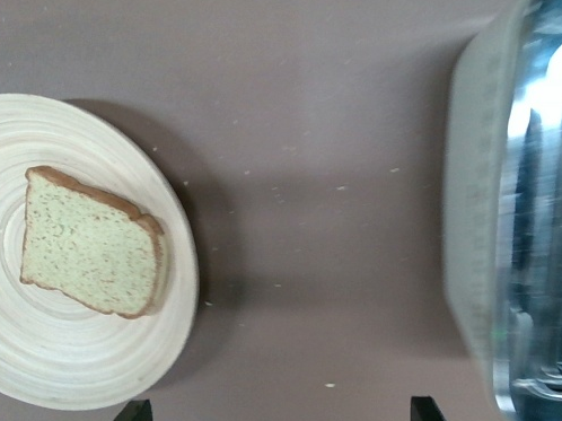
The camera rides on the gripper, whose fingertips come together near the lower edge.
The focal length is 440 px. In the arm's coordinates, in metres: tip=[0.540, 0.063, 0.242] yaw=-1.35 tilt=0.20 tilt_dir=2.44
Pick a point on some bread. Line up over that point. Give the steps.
Bread: pixel (94, 250)
Where the gripper would land: (337, 250)
Gap right in the image ≈ -0.216 m
Gap up in the image ≈ 0.004 m
Image right, in the arm's axes = (cos(yaw), sin(yaw)) = (cos(-1.35), sin(-1.35)) = (0.219, -0.976)
Image up, in the arm's axes = (-sin(yaw), cos(yaw)) = (0.976, 0.219)
Move = gap right × image right + gap up × image up = -0.216 × (0.219, -0.976) + 0.004 × (0.976, 0.219) = (-0.043, 0.212) m
Target = tip + move = (0.540, 0.063) + (-0.043, 0.212) = (0.497, 0.275) m
Length of the move = √((-0.043)² + 0.212²) = 0.216 m
Lined up already (within 0.02 m)? 0.216 ≥ 0.02, so no
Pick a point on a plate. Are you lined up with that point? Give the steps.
Plate: pixel (51, 352)
Where the gripper would land: (337, 250)
Gap right in the image ≈ -0.300 m
Gap up in the image ≈ -0.115 m
Image right, in the arm's axes = (cos(yaw), sin(yaw)) = (cos(-1.35), sin(-1.35)) = (0.219, -0.976)
Image up, in the arm's axes = (-sin(yaw), cos(yaw)) = (0.976, 0.219)
Move = gap right × image right + gap up × image up = -0.300 × (0.219, -0.976) + (-0.115) × (0.976, 0.219) = (-0.178, 0.268) m
Target = tip + move = (0.540, 0.063) + (-0.178, 0.268) = (0.362, 0.331) m
Length of the move = √((-0.178)² + 0.268²) = 0.322 m
Lined up (within 0.02 m)? 0.322 ≥ 0.02, so no
